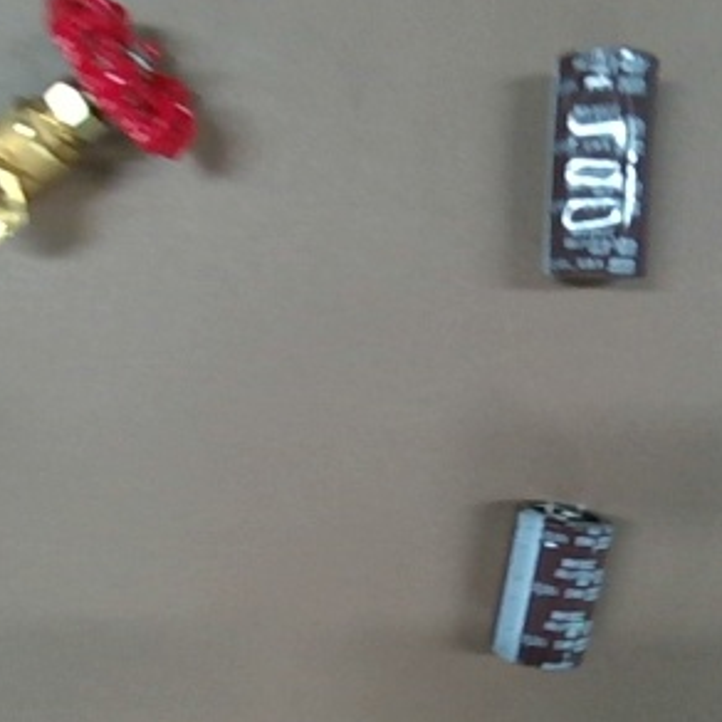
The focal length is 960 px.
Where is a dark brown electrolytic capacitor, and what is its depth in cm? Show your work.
Position in the image: (597, 238)
Edges: (594, 281), (609, 47)
Size in the image = sqrt((609 - 594)^2 + (281 - 47)^2) = 234 px
True size: about 6.3 cm
Depth = focal length * true size / size in the image = 960 * 6.3 / 234 = 25.8 cm
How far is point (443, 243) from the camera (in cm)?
29.8
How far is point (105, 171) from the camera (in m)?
0.298
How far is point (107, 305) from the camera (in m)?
0.305
